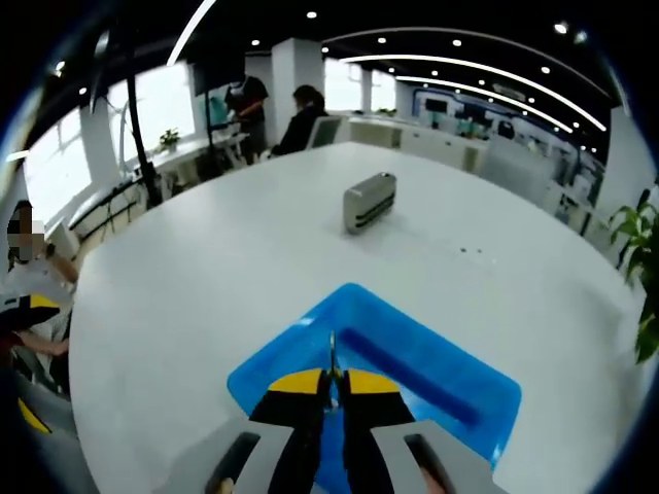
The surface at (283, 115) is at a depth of 284.2 cm.
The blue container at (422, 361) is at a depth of 14.8 cm.
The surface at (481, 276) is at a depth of 25.2 cm.
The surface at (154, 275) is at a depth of 25.5 cm.
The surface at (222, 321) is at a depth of 20.4 cm.
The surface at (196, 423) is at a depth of 11.9 cm.
